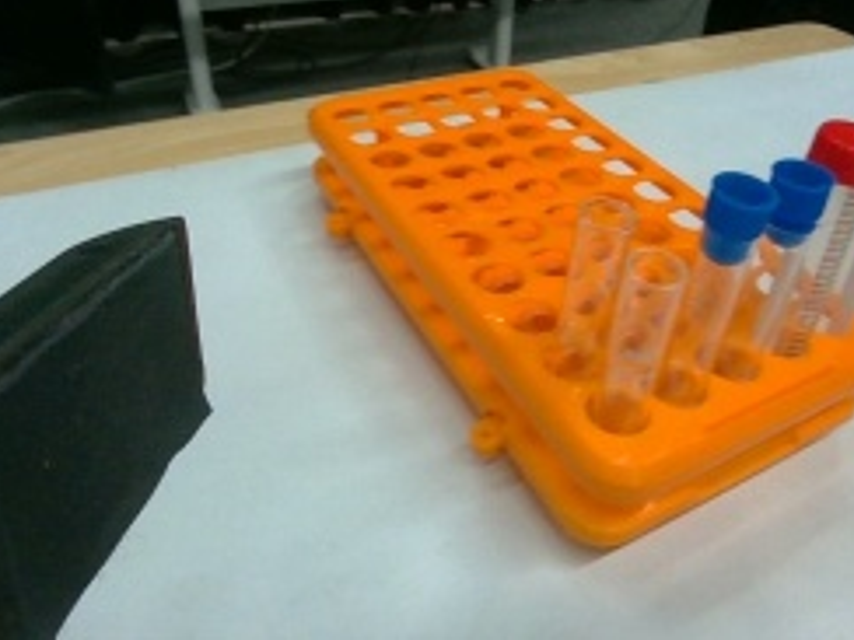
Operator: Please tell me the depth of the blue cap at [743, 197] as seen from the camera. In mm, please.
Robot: About 189 mm.
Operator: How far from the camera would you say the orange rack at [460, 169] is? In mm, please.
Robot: About 326 mm.
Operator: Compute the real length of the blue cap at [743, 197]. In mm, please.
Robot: About 23 mm.
